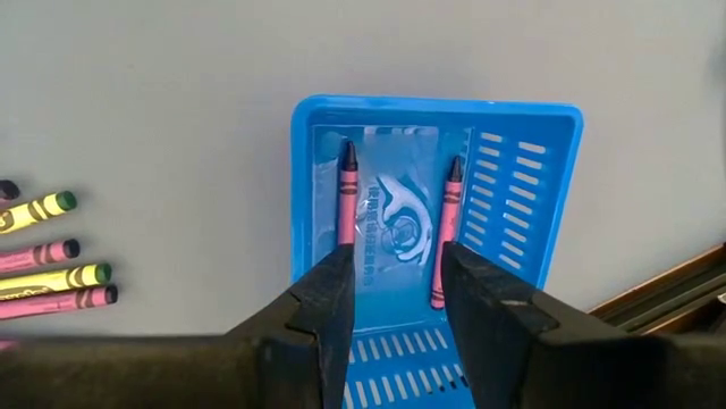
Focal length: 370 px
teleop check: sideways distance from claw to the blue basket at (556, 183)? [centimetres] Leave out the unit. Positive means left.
-7.0
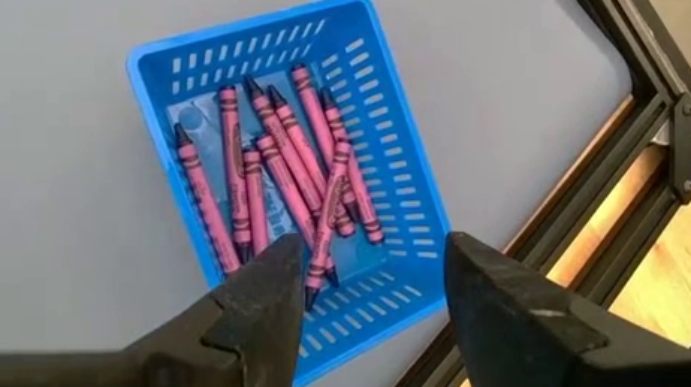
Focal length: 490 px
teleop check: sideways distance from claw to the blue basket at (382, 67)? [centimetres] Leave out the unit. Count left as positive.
-1.3
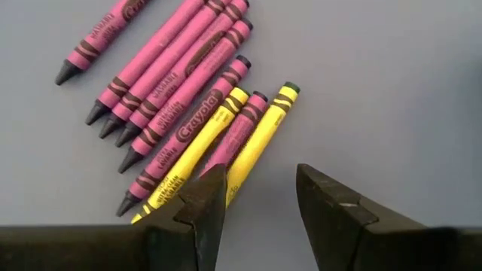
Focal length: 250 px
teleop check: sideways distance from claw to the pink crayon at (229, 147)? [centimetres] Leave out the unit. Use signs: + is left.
1.5
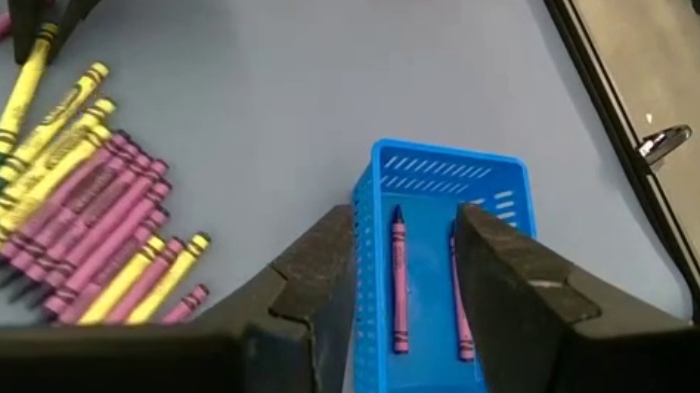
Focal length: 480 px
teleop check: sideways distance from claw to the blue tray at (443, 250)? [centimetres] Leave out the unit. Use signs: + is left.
-4.3
